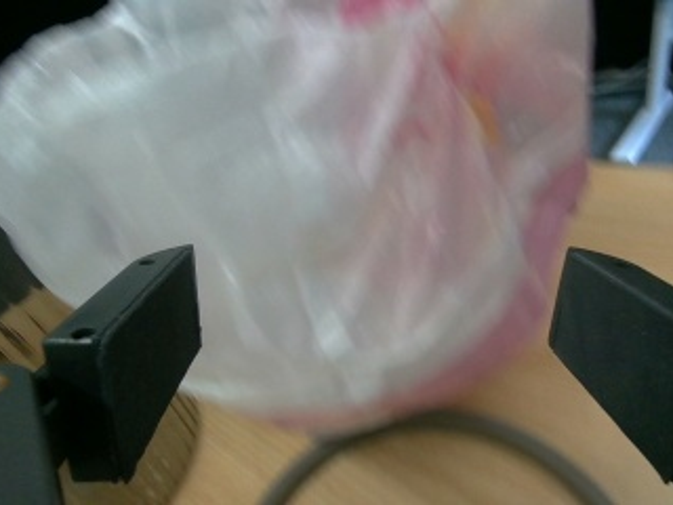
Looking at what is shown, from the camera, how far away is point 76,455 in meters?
0.068

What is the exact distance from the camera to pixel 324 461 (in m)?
0.298

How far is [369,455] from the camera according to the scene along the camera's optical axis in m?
0.293

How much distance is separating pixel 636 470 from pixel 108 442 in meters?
0.274

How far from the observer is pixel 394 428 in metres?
0.302

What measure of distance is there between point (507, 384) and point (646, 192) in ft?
0.787

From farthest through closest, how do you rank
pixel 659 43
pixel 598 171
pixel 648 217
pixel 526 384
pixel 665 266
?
pixel 659 43, pixel 598 171, pixel 648 217, pixel 665 266, pixel 526 384

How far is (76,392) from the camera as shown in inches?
2.54

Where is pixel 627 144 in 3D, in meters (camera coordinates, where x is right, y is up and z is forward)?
(0.930, 0.346, 1.463)

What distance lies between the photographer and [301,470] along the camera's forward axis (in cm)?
29.7

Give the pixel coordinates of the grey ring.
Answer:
(432, 442)

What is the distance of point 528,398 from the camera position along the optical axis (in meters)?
0.291

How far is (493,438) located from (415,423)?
0.160ft

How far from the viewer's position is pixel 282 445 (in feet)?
1.039

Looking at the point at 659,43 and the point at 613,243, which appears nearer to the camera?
the point at 613,243

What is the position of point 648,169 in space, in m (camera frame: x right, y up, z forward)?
(0.294, 0.078, 0.432)

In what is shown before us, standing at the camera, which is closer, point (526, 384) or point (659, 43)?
point (526, 384)

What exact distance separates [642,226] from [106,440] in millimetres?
426
